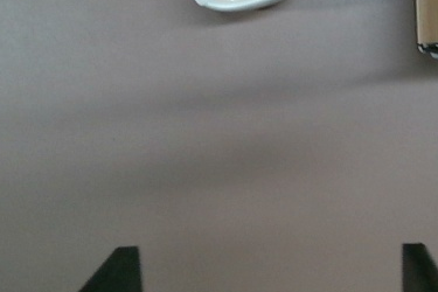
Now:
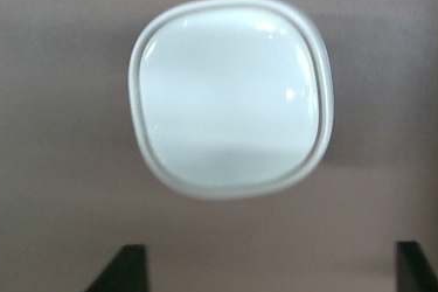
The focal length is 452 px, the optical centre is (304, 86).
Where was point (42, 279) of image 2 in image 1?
[134, 140]
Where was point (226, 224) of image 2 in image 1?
[255, 70]
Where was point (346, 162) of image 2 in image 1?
[332, 4]
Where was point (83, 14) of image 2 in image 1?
out of view
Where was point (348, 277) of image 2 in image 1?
[352, 90]
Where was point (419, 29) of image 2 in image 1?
out of view
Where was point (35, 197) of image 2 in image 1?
[117, 80]
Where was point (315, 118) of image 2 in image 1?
out of view
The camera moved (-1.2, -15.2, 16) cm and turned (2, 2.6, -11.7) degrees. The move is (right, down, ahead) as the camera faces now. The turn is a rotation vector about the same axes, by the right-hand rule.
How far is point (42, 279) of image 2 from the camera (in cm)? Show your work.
In image 1: (134, 140)
Lens distortion: small
Corrected for the turn = (134, 140) rotated by (-2, -2.6, 11.7) degrees = (100, 119)
Shift in y = 119 − 279 = -160 px
Pixels from centre = 119 − 86 = 33 px
Depth = (focal length × move down − pixels from centre × move ahead) / shift = (452 × (-15.2) − 33 × 16) / (-160) = (-6870.4 − 528) / (-160) = -7398.4 / (-160) = 46.2 cm
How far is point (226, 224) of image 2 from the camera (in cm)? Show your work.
In image 1: (255, 70)
Lens distortion: small
Corrected for the turn = (255, 70) rotated by (-2, -2.6, 11.7) degrees = (237, 74)
Shift in y = 74 − 224 = -150 px
Pixels from centre = 74 − 86 = -12 px
Depth = (focal length × move down − pixels from centre × move ahead) / shift = (452 × (-15.2) − (-12) × 16) / (-150) = (-6870.4 − (-192)) / (-150) = -6678.4 / (-150) = 44.5 cm
